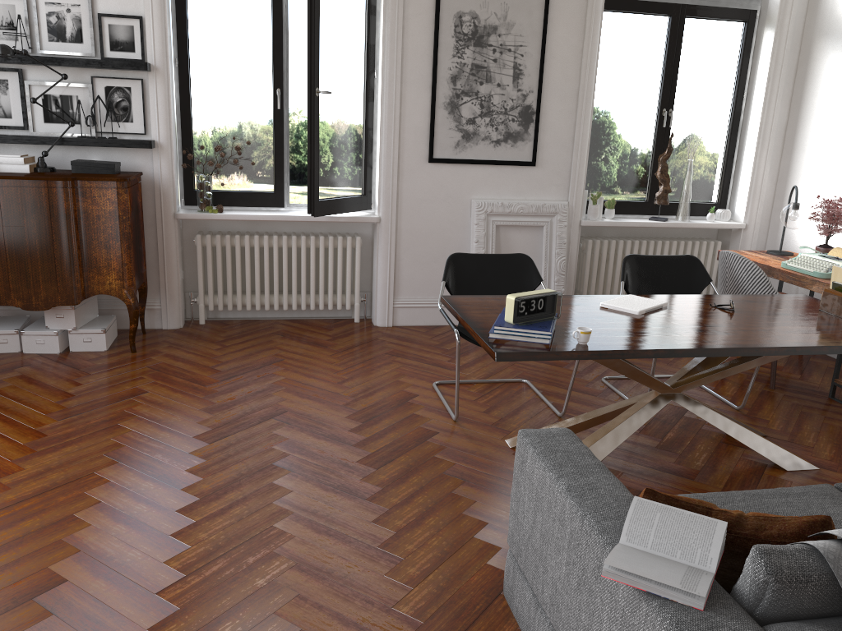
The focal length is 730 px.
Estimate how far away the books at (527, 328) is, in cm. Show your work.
Opposite edges: (496, 318), (553, 330)
True size ~ 25.8 cm
Size in pixels = sqrt((553 - 496)**2 + (330 - 318)**2) = 58 px
Depth = focal length * true size / size in pixels = 730 * 25.8 / 58 = 324.7 cm
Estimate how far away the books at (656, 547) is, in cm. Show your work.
Opposite edges: (621, 531), (718, 565)
True size ~ 24.4 cm
Size in pixels = sqrt((718 - 621)**2 + (565 - 531)**2) = 103 px
Depth = focal length * true size / size in pixels = 730 * 24.4 / 103 = 172.9 cm
